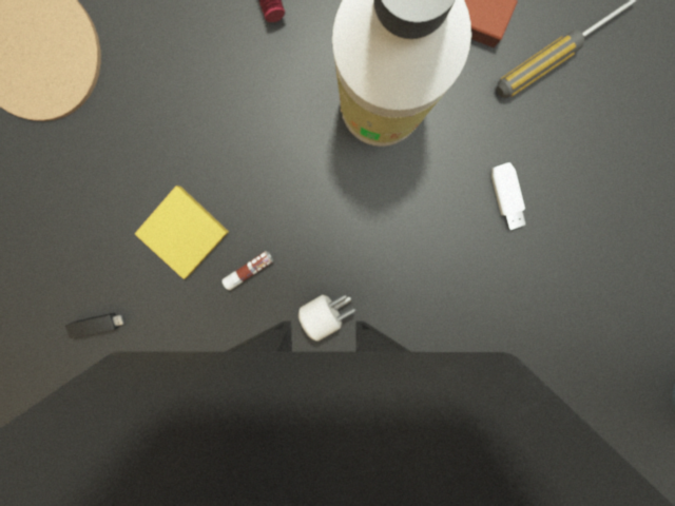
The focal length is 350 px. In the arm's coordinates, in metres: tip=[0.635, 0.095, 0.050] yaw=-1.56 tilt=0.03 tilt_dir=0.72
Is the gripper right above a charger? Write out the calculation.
Charger: pixel (323, 315)
Spot straight below the gripper: (337, 276)
Offset right in the picture ≈ -0.009 m
Offset up in the picture ≈ -0.024 m
Picture right, in the arm's axes = (cos(yaw), sin(yaw)) = (cos(-1.56), sin(-1.56)) = (0.011, -1.000)
Picture up, in the arm's axes = (-sin(yaw), cos(yaw)) = (1.000, 0.011)
Move = offset right * picture right + offset up * picture up = -0.009 * (0.011, -1.000) + (-0.024) * (1.000, 0.011) = (-0.024, 0.009) m
Target = tip + move = (0.635, 0.095) + (-0.024, 0.009) = (0.611, 0.104) m
Length of the move = sqrt((-0.024)^2 + 0.009^2) = 0.026 m
Lined up (within 0.02 m)? 0.026 >= 0.02, so no
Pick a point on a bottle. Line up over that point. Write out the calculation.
Bottle: pixel (397, 62)
Spot straight below the gripper: (337, 276)
Offset right in the picture ≈ 0.032 m
Offset up in the picture ≈ 0.118 m
Picture right, in the arm's axes = (cos(yaw), sin(yaw)) = (cos(-1.56), sin(-1.56)) = (0.011, -1.000)
Picture up, in the arm's axes = (-sin(yaw), cos(yaw)) = (1.000, 0.011)
Move = offset right * picture right + offset up * picture up = 0.032 * (0.011, -1.000) + 0.118 * (1.000, 0.011) = (0.118, -0.031) m
Target = tip + move = (0.635, 0.095) + (0.118, -0.031) = (0.753, 0.064) m
Length of the move = sqrt(0.118^2 + (-0.031)^2) = 0.122 m
Lined up already (within 0.02 m)? 0.122 >= 0.02, so no
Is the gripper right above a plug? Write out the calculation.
Plug: pixel (508, 195)
Spot straight below the gripper: (337, 276)
Offset right in the picture ≈ 0.132 m
Offset up in the picture ≈ 0.065 m
Picture right, in the arm's axes = (cos(yaw), sin(yaw)) = (cos(-1.56), sin(-1.56)) = (0.011, -1.000)
Picture up, in the arm's axes = (-sin(yaw), cos(yaw)) = (1.000, 0.011)
Move = offset right * picture right + offset up * picture up = 0.132 * (0.011, -1.000) + 0.065 * (1.000, 0.011) = (0.066, -0.131) m
Target = tip + move = (0.635, 0.095) + (0.066, -0.131) = (0.701, -0.036) m
Length of the move = sqrt(0.066^2 + (-0.131)^2) = 0.147 m
Lined up (within 0.02 m)? 0.147 >= 0.02, so no
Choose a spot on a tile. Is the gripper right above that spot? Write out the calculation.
Tile: pixel (181, 232)
Spot straight below the gripper: (337, 276)
Offset right in the picture ≈ -0.126 m
Offset up in the picture ≈ 0.037 m
Picture right, in the arm's axes = (cos(yaw), sin(yaw)) = (cos(-1.56), sin(-1.56)) = (0.011, -1.000)
Picture up, in the arm's axes = (-sin(yaw), cos(yaw)) = (1.000, 0.011)
Move = offset right * picture right + offset up * picture up = -0.126 * (0.011, -1.000) + 0.037 * (1.000, 0.011) = (0.036, 0.126) m
Target = tip + move = (0.635, 0.095) + (0.036, 0.126) = (0.671, 0.221) m
Length of the move = sqrt(0.036^2 + 0.126^2) = 0.131 m
Lined up (within 0.02 m)? 0.131 >= 0.02, so no
